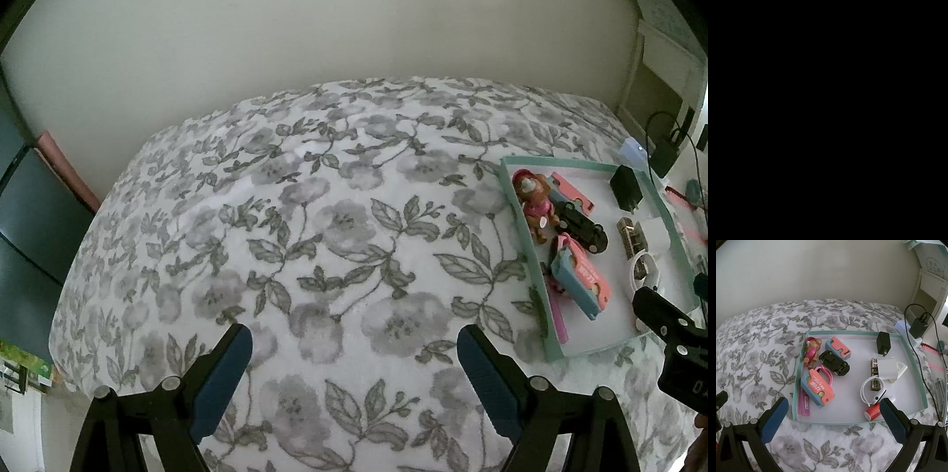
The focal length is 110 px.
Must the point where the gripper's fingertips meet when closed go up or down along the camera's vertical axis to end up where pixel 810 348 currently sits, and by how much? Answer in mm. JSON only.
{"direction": "up", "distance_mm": 65}

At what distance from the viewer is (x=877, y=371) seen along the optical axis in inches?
9.01

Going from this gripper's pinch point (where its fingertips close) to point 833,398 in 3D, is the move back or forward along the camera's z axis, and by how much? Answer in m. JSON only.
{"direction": "forward", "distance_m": 0.086}

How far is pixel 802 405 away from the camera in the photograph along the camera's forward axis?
0.19 m

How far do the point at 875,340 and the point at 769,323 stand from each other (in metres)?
0.40

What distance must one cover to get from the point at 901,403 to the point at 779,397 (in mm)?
276

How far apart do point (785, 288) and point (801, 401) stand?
0.58m

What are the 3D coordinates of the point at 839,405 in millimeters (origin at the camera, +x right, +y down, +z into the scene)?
(15, 98, 202)

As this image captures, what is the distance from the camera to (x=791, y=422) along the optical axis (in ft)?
0.60

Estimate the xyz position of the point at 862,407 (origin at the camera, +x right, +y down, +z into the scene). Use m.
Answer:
(0.061, 0.102, 0.197)

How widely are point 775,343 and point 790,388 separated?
173mm

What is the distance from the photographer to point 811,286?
482mm

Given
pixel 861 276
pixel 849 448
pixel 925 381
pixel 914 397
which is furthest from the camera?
pixel 861 276

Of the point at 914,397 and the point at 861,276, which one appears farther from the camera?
the point at 861,276

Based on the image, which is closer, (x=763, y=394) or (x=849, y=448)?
(x=849, y=448)

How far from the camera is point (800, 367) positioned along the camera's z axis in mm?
236

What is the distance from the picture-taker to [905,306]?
489mm

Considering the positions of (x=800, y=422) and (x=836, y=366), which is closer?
(x=800, y=422)

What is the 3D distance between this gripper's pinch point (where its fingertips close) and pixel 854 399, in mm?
102

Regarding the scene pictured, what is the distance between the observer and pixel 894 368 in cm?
19.1

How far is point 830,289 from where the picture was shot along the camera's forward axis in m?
0.49

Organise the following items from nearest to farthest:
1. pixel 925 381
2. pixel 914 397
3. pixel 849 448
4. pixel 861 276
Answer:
pixel 849 448 < pixel 914 397 < pixel 925 381 < pixel 861 276

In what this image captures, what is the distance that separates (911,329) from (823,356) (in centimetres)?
30.3

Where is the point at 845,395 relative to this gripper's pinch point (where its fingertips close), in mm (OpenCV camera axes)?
(25, 34, 89)

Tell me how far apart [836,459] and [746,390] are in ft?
0.90

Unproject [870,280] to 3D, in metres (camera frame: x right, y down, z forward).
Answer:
(0.186, -0.381, 0.426)

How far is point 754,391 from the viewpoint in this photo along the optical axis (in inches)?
8.67
